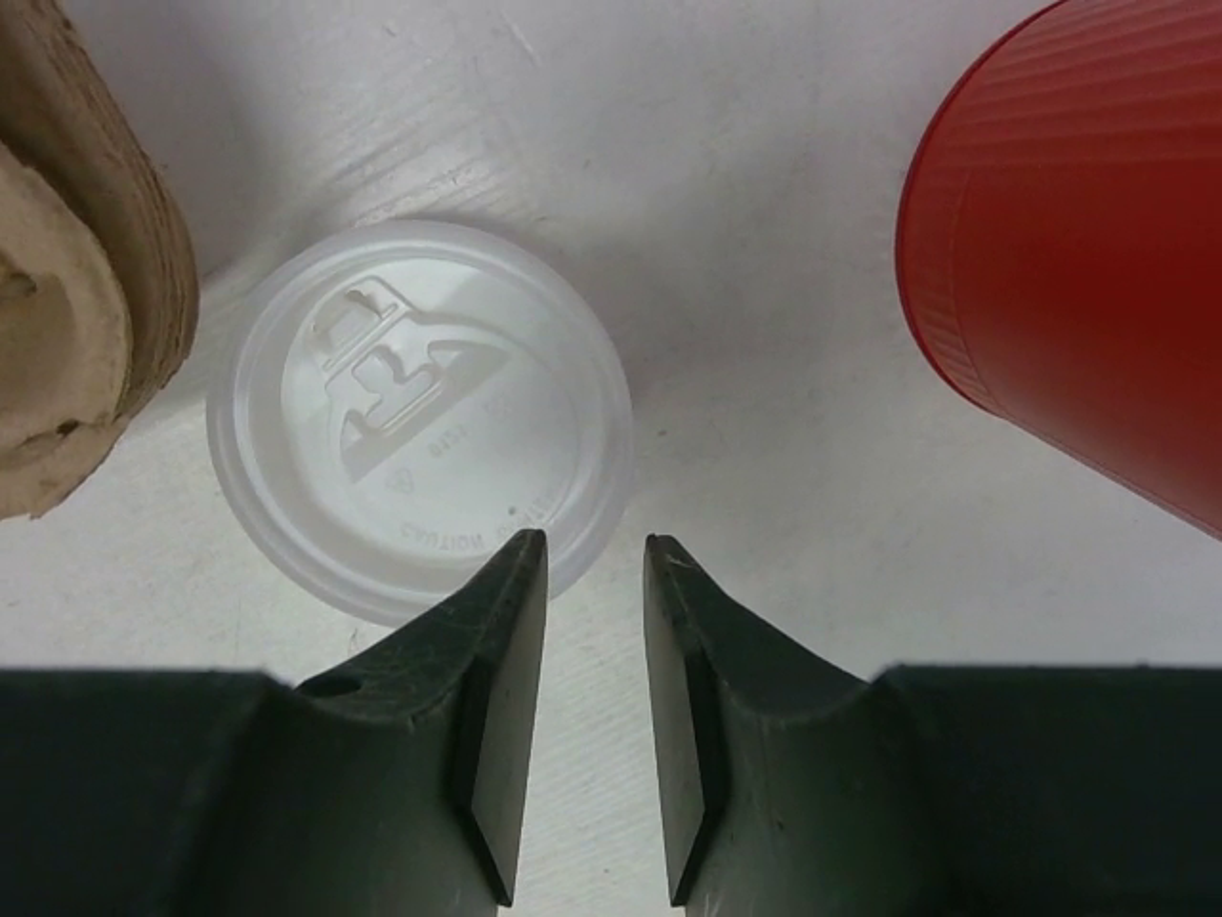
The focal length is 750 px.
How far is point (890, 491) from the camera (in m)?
0.208
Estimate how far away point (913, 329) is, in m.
0.190
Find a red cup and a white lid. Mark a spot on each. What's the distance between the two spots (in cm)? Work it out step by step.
Red cup: pixel (1058, 249), depth ≈ 12.4 cm
White lid: pixel (417, 402), depth ≈ 18.1 cm
Offset in the image plane ≈ 12.3 cm
Depth offset = 18.1 − 12.4 = 5.7 cm
Distance = √(offset in the image plane² + depth offset²) = √(12.3² + 5.7²) = 13.6 cm
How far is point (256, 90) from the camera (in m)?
0.164
